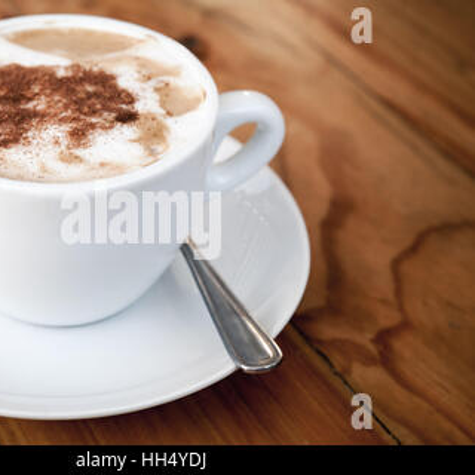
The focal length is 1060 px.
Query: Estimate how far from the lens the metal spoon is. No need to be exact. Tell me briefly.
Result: Its depth is about 31 centimeters.
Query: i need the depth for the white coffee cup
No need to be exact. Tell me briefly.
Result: 29 centimeters.
